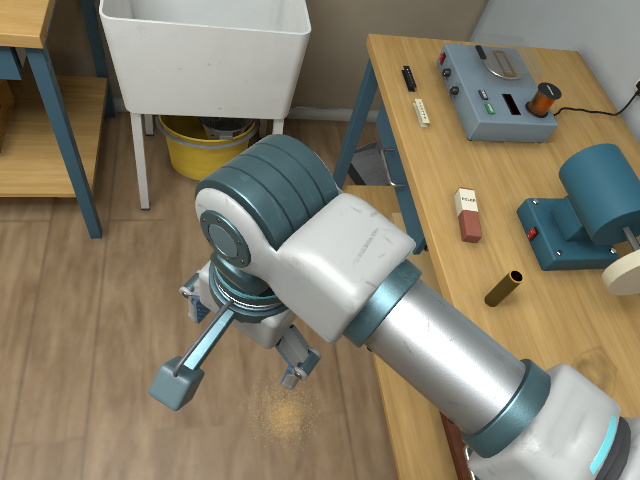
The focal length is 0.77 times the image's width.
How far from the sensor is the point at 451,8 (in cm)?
205.3

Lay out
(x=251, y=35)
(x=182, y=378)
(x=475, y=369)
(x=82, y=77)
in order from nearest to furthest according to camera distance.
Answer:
(x=475, y=369) → (x=182, y=378) → (x=251, y=35) → (x=82, y=77)

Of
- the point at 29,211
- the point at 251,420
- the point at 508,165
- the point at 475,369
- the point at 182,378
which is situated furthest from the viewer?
the point at 29,211

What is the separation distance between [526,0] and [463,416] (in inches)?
77.27

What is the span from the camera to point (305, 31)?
4.704 feet

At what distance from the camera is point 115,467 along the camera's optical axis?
57.59 inches

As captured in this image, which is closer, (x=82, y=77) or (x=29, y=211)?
(x=29, y=211)

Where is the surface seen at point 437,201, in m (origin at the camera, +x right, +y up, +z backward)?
(0.259, 0.085, -1.091)

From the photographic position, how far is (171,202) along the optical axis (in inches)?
79.60

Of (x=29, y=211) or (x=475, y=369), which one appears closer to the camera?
(x=475, y=369)

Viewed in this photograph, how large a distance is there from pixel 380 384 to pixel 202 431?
58.1cm

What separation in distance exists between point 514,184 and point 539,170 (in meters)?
0.099

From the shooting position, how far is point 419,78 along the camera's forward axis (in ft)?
4.362

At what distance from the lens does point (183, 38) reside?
1.338m

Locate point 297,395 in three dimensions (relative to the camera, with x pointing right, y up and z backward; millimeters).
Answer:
(-76, -529, -1680)

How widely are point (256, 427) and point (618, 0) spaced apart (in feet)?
5.517

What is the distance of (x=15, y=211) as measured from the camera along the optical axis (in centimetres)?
186.8

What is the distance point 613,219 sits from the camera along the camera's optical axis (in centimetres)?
88.7

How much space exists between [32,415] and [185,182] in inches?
40.23

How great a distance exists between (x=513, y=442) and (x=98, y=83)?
2.163 metres

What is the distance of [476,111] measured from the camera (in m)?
1.182

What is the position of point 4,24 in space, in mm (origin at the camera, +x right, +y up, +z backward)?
(-733, 500, -1148)

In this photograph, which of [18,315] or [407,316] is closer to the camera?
[407,316]
